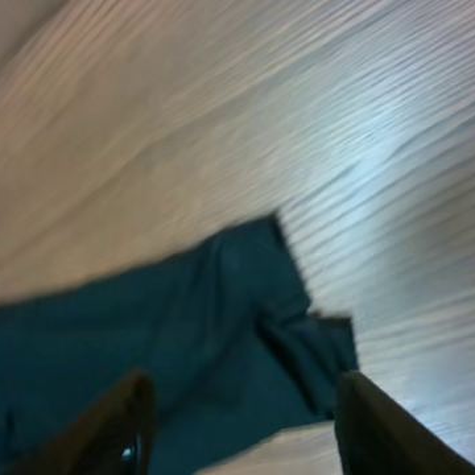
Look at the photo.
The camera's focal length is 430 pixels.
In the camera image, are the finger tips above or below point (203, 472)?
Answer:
above
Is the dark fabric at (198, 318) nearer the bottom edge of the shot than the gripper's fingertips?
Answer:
no
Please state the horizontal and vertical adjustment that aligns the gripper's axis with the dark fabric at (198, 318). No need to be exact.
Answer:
left 0.04m; down 0.16m
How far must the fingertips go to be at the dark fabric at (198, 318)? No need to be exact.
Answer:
0.31m
